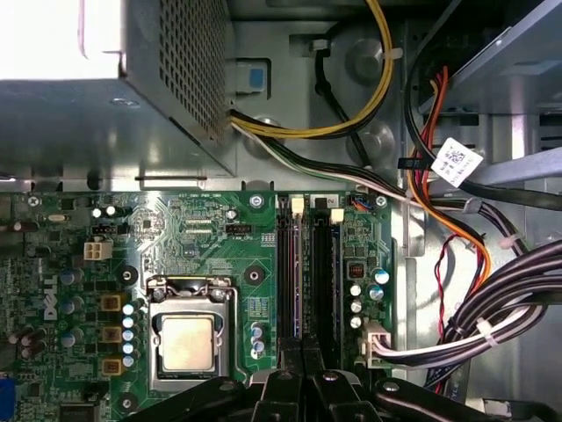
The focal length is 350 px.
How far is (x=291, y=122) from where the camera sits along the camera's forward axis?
0.703 ft

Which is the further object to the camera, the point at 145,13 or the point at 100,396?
the point at 100,396

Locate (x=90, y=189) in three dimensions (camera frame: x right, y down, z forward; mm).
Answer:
(-114, -15, 210)

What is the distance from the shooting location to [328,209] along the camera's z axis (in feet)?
0.626

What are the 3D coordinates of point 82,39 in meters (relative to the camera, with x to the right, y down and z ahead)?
(-0.036, -0.032, 0.063)

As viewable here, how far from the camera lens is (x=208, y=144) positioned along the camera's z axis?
0.137 m

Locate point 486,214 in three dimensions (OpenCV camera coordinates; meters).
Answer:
(0.103, 0.000, 0.172)

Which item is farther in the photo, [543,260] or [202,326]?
[202,326]

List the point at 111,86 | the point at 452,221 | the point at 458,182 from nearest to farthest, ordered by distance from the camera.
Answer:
the point at 111,86 → the point at 458,182 → the point at 452,221

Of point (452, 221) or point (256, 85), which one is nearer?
point (452, 221)

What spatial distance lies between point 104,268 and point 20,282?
5.1 centimetres

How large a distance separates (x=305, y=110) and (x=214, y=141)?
0.085 metres

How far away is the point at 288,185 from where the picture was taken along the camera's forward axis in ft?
0.696

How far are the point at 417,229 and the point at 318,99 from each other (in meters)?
0.099

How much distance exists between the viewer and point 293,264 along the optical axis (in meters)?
0.196

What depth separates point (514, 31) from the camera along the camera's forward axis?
0.123 m

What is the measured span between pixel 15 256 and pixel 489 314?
0.826ft

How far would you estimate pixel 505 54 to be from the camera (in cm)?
13.4

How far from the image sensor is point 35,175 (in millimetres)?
199

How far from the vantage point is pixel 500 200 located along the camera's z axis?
131mm

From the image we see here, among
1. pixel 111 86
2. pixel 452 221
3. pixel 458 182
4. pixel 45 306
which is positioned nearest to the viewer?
pixel 111 86

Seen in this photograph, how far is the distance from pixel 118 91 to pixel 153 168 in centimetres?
11.0

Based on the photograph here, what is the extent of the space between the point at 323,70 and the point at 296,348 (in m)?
0.162
